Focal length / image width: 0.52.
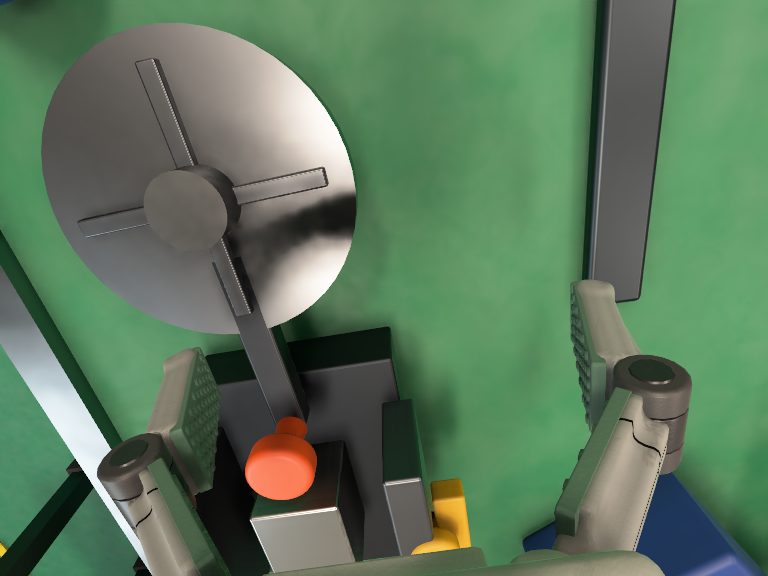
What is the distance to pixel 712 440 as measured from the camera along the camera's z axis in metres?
0.32

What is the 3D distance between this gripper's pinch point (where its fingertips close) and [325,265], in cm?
5.3

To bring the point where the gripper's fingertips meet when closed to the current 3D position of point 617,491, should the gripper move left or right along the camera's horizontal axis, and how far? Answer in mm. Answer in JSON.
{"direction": "right", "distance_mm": 44}

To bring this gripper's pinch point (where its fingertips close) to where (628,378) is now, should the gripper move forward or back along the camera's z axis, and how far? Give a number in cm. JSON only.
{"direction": "back", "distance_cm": 6.0}

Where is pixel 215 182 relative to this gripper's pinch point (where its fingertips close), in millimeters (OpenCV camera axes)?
(-67, -62, 3)

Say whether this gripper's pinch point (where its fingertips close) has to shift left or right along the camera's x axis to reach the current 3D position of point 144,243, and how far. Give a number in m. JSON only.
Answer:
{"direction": "left", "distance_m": 0.108}

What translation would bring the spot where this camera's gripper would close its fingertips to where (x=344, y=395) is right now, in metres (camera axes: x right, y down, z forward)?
(-0.025, 0.045, 0.093)

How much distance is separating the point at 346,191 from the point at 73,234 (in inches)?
4.87

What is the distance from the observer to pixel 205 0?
20.0 cm

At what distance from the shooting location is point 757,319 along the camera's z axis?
0.28m

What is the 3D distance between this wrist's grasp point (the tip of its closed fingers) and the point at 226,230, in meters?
0.08

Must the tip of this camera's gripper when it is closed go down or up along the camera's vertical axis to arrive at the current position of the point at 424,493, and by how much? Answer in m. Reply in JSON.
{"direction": "down", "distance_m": 0.081}

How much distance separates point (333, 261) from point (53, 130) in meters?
0.12

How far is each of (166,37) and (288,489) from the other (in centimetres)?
20.1

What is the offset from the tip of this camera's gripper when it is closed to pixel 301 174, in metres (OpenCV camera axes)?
(-0.035, -0.067, 0.012)

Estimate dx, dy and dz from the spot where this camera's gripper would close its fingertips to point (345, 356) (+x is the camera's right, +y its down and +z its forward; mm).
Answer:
(-24, 21, 93)

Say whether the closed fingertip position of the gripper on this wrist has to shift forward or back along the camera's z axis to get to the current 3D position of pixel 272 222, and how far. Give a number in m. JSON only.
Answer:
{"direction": "forward", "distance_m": 0.024}

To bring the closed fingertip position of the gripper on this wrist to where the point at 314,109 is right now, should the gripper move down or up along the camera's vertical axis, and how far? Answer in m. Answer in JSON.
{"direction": "up", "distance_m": 0.091}

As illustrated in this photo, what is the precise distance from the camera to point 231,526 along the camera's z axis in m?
0.25

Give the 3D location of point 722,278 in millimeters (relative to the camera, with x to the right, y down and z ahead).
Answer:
(219, -6, 265)
